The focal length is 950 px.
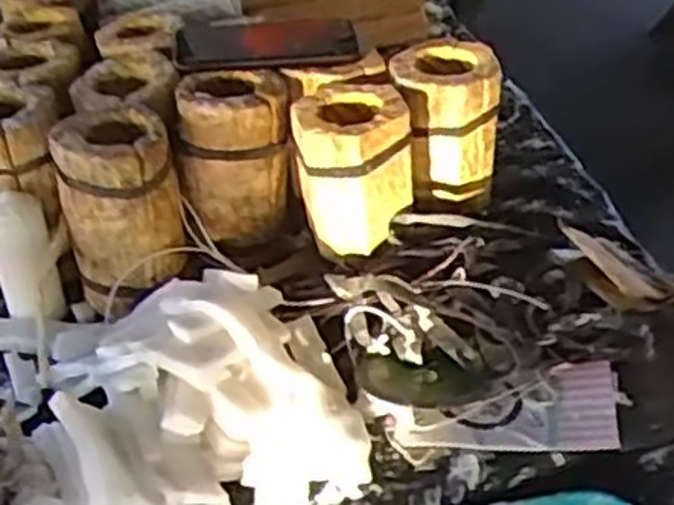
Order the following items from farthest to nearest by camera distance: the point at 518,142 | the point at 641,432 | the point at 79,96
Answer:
the point at 518,142 > the point at 79,96 > the point at 641,432

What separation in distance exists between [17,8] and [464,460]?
63.1 cm

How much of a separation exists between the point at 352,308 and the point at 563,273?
0.160 meters

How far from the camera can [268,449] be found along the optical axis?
61.1 cm

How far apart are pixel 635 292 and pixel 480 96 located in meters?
0.195

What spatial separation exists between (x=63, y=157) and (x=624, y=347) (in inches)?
16.96

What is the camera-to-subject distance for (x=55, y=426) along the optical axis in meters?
0.630

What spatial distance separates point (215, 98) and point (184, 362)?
8.55 inches

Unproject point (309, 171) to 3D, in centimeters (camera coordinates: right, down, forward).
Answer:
(-2.1, -6.1, 71.5)

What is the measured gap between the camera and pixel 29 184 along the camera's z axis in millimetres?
747

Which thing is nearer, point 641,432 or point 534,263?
point 641,432

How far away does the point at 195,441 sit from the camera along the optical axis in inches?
24.54

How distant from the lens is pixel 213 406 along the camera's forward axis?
62.3 cm

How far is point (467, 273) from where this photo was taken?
70.2 cm

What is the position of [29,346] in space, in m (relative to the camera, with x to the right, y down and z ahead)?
(-0.242, 0.074, 0.743)

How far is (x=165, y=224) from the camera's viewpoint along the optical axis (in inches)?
28.96

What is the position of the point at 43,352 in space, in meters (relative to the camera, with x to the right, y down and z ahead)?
(-0.230, 0.078, 0.740)

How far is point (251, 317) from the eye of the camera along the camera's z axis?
0.667 m

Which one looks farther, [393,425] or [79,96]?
[79,96]

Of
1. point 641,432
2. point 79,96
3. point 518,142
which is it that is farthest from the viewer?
point 518,142

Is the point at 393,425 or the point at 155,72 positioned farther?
the point at 155,72

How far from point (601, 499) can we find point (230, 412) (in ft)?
0.824

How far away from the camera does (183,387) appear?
62.5 cm
